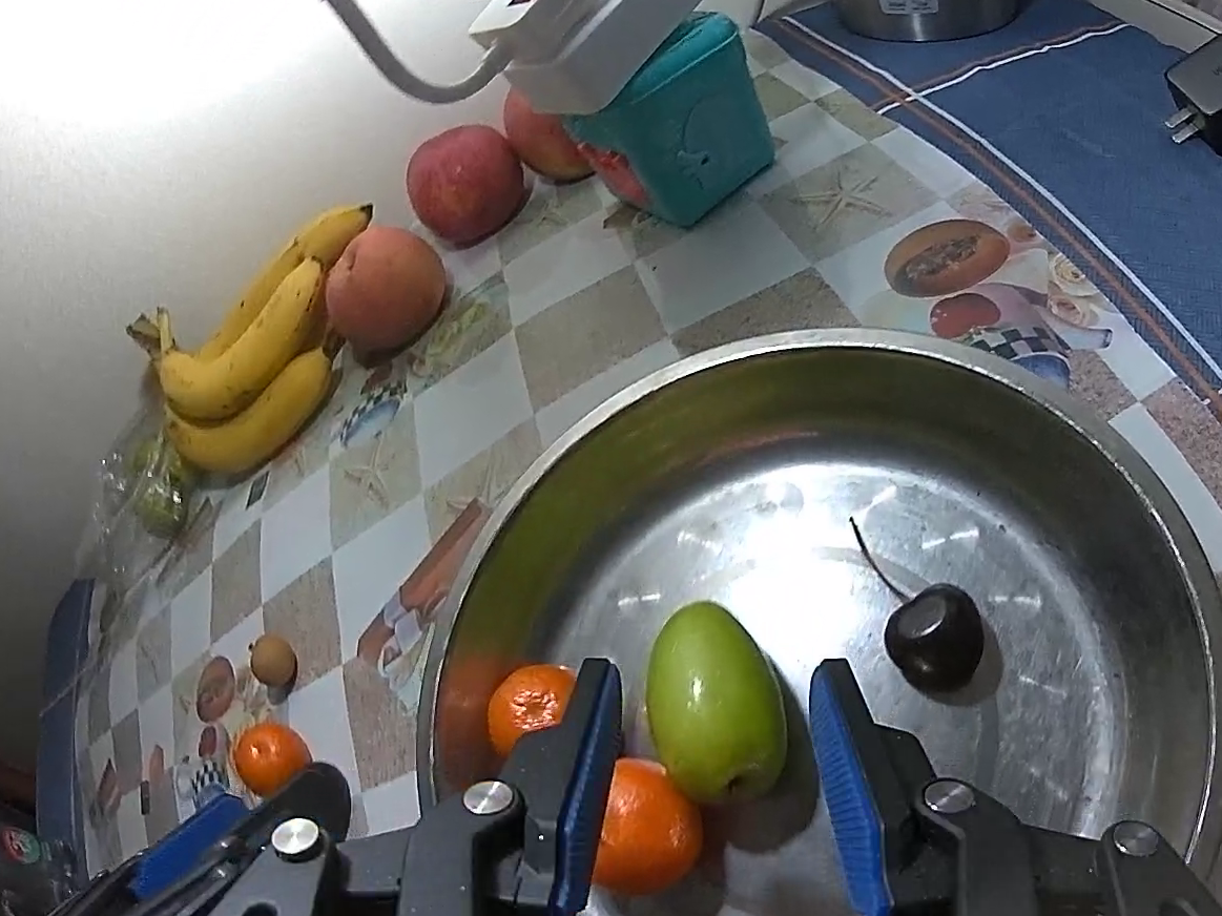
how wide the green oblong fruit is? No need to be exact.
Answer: 4 cm
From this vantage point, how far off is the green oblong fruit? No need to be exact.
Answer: 16 cm
